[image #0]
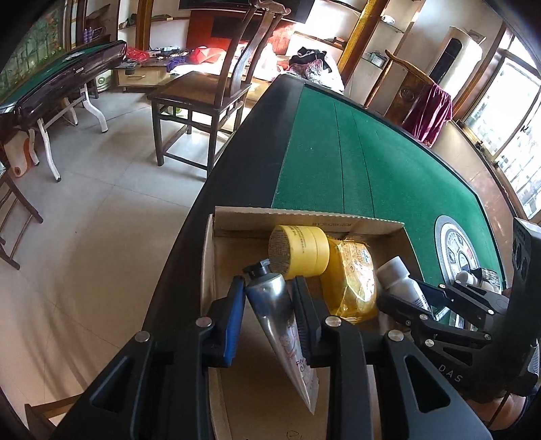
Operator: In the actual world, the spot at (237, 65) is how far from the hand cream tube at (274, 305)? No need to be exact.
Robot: It comes to 95 centimeters.
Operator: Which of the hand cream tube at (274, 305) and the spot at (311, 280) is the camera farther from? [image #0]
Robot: The more distant is the spot at (311, 280).
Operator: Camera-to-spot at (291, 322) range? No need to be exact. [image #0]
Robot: That's 10 centimeters.
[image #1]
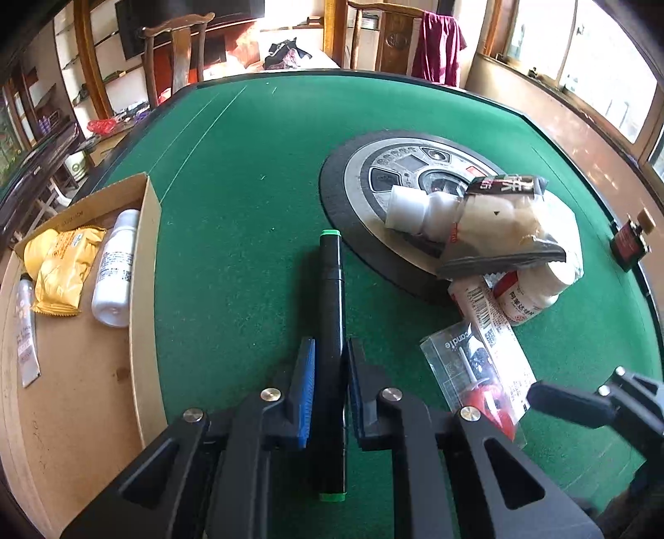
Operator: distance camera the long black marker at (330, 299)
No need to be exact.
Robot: About 13 centimeters.
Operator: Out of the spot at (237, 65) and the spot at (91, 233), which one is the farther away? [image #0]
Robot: The spot at (91, 233), by depth.
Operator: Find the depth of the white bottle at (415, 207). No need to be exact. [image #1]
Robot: About 14 centimeters.
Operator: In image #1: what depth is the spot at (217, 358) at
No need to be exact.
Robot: Close to 12 centimeters.
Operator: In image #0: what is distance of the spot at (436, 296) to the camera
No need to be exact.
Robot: The spot at (436, 296) sits about 14 centimeters away.
